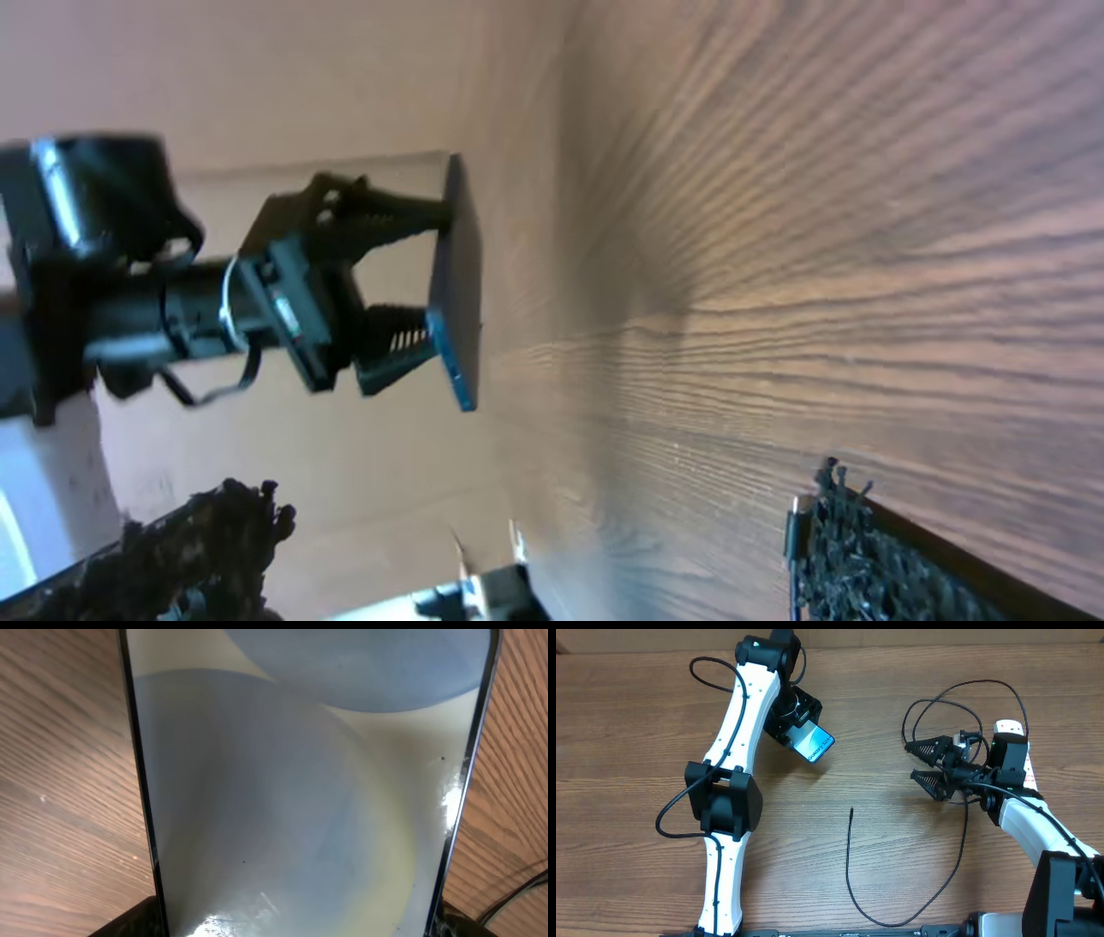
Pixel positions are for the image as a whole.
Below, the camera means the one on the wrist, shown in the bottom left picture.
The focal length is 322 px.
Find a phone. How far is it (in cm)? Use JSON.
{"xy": [302, 792], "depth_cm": 7.1}
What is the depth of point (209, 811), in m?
0.073
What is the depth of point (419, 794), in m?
0.071
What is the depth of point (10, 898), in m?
0.234
